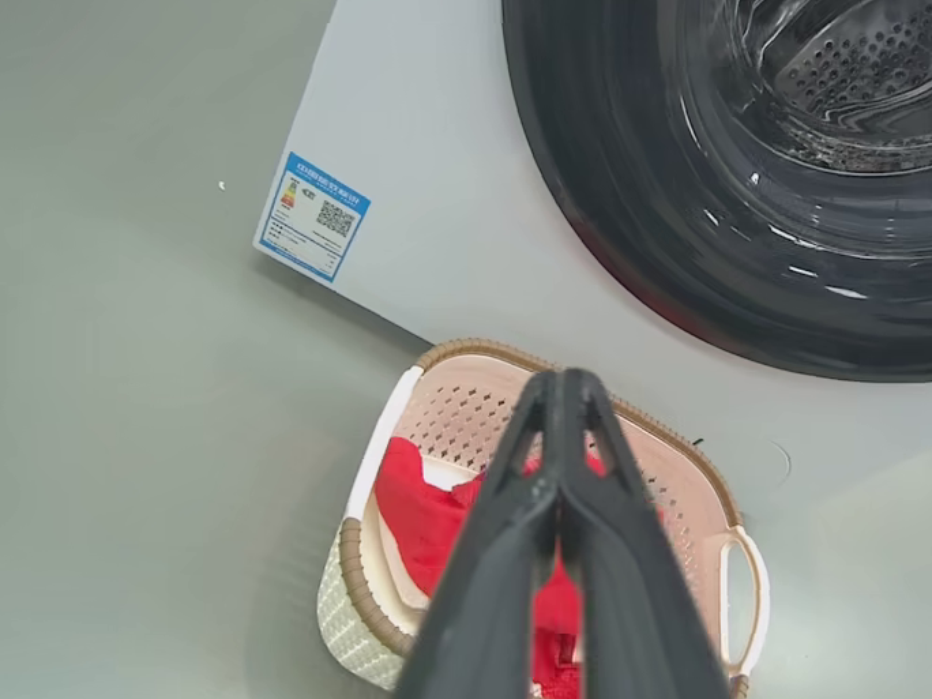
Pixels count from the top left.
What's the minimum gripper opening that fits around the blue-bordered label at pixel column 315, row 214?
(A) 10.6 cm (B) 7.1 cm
B
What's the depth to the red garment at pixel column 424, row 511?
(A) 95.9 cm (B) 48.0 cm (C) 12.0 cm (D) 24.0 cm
B
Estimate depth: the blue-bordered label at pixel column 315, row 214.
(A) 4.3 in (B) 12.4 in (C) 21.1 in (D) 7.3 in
C
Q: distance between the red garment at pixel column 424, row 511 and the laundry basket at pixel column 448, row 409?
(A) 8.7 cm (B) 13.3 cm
A
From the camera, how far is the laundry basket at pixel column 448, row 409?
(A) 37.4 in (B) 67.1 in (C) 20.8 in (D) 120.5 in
C
